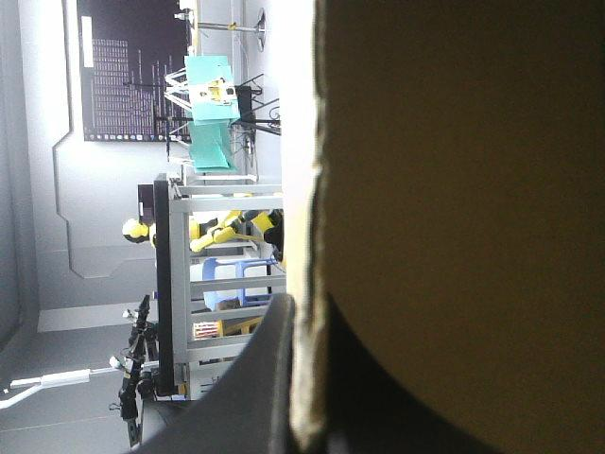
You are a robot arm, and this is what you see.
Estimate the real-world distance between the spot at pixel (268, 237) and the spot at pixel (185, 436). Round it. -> 10 feet
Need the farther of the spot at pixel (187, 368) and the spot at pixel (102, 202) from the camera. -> the spot at pixel (102, 202)
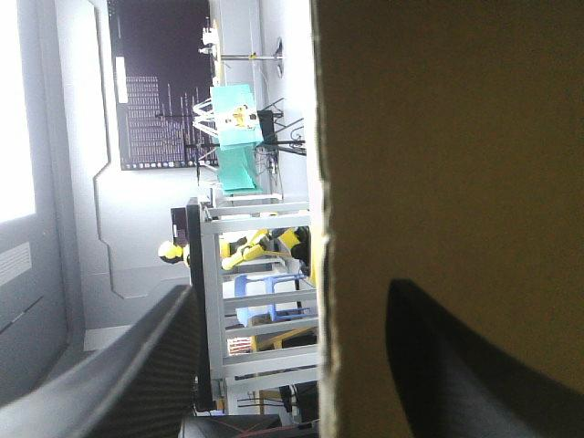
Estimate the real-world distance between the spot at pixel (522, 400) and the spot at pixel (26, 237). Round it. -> 14 feet
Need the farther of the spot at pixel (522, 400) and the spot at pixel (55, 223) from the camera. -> the spot at pixel (55, 223)
